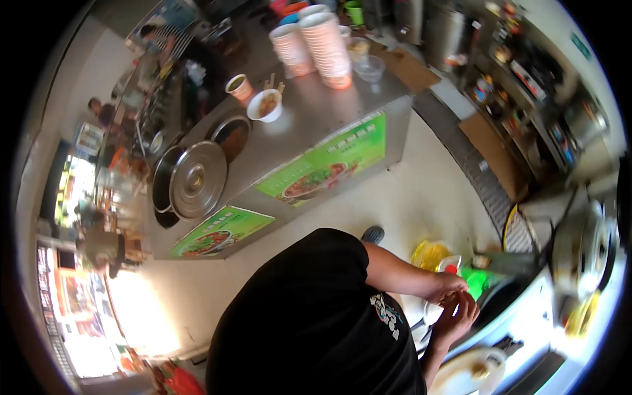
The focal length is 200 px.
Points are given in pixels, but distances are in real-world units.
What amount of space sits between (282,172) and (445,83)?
1.491 metres

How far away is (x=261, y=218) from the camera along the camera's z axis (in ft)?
3.705

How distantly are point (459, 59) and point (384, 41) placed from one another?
0.830m

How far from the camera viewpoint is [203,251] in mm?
1167

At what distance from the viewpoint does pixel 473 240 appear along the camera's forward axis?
106.5cm

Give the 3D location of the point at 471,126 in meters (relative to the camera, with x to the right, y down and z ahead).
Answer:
(1.123, -0.581, 1.154)

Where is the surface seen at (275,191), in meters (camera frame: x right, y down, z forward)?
(-0.213, -0.053, 0.901)

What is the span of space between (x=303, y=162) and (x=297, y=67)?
0.455 meters

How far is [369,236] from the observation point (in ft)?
4.156

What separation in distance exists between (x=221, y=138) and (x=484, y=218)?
5.651ft

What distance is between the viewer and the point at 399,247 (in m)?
1.356

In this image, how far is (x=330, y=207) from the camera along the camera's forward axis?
1.520m

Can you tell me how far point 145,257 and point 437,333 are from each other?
3249 mm

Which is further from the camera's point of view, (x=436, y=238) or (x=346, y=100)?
(x=436, y=238)

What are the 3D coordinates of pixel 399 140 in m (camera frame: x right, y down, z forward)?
(0.413, -0.332, 0.995)

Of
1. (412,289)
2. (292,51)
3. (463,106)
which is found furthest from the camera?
(463,106)

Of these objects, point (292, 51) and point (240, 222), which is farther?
point (240, 222)

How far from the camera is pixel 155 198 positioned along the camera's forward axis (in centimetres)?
99.3

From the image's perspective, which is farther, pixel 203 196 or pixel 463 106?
pixel 463 106

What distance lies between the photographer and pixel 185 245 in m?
0.958

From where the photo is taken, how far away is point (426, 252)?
1088 mm

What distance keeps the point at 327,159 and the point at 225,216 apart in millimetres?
552

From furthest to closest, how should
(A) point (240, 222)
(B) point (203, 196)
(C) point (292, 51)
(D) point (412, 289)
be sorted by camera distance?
(A) point (240, 222), (B) point (203, 196), (C) point (292, 51), (D) point (412, 289)
